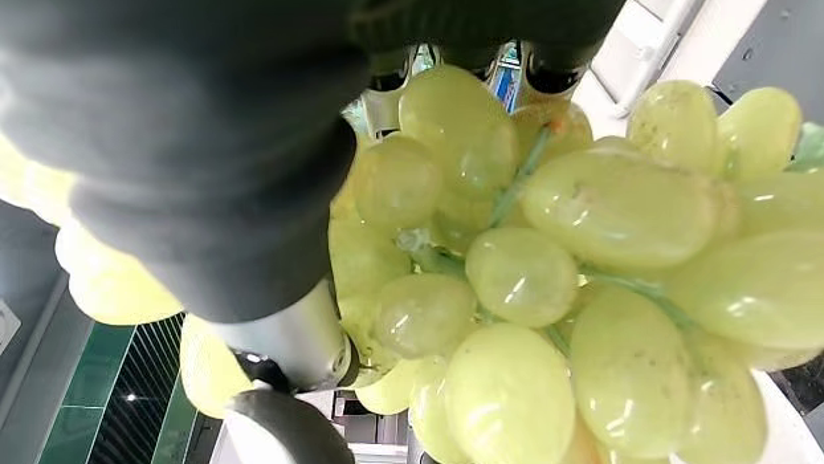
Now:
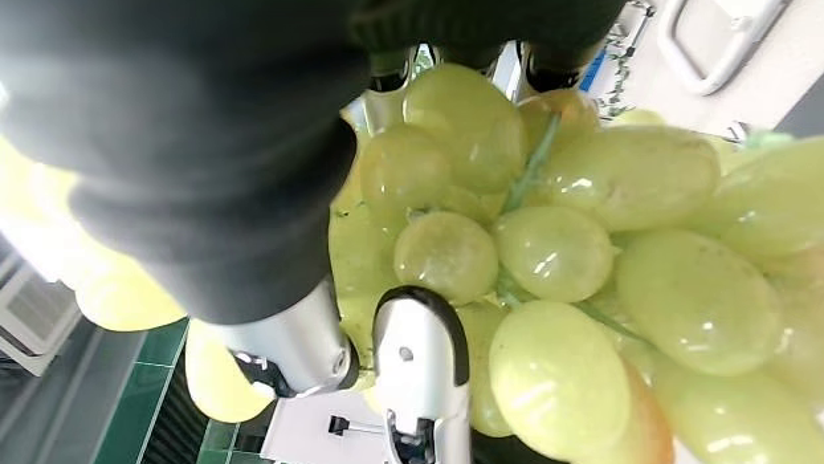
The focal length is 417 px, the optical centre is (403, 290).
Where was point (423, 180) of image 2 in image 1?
moved
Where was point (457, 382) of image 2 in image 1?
moved
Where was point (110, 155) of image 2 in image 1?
on the gripper
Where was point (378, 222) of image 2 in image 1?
moved
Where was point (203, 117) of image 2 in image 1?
on the gripper
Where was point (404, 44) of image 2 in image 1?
on the gripper
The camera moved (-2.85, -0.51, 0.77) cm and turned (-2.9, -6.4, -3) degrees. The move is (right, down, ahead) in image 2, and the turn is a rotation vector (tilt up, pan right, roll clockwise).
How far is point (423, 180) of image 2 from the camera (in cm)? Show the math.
Match in image 1: it moved, so can't triangulate
Depth by eye ≈ 9.9 cm
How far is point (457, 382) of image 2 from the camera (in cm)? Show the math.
Match in image 1: it moved, so can't triangulate
Depth by eye ≈ 10.3 cm
